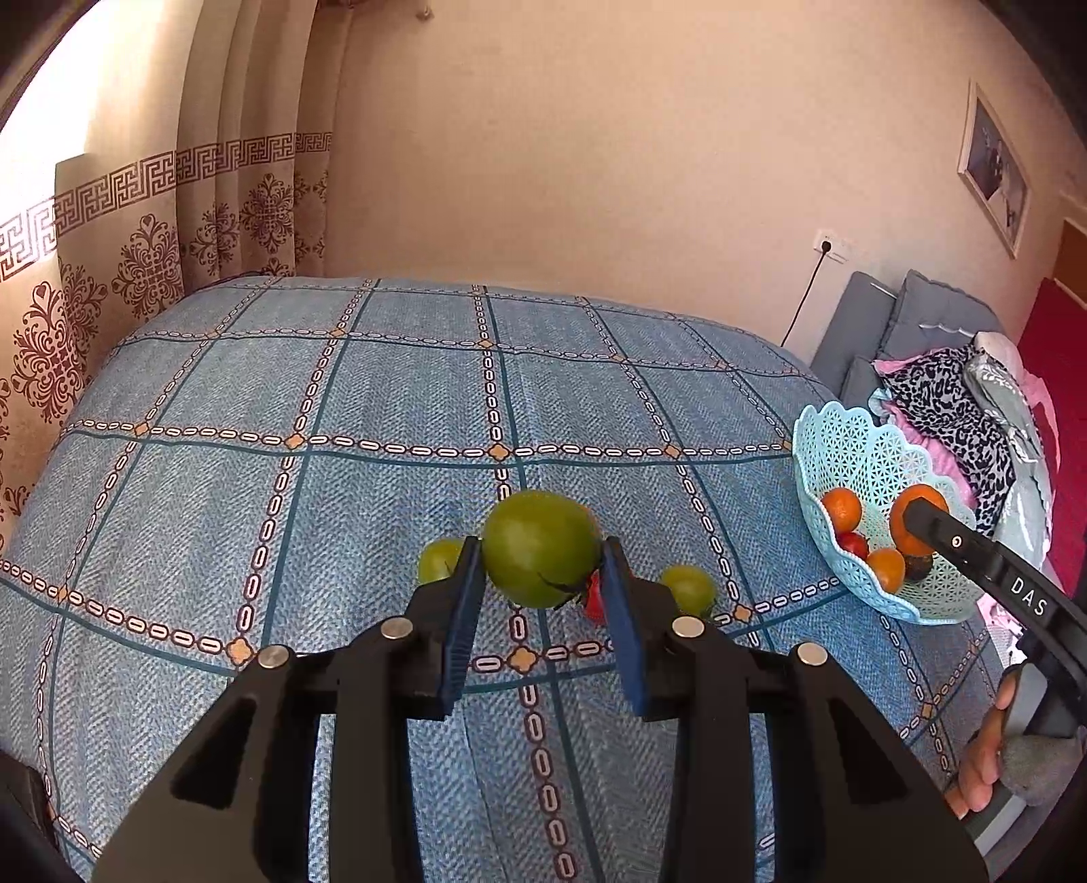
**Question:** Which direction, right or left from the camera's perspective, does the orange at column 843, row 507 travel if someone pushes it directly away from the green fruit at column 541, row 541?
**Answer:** right

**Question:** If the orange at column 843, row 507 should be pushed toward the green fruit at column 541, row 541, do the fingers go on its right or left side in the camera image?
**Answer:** right

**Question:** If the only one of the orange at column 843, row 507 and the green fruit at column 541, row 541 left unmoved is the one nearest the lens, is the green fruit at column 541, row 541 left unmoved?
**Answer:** yes

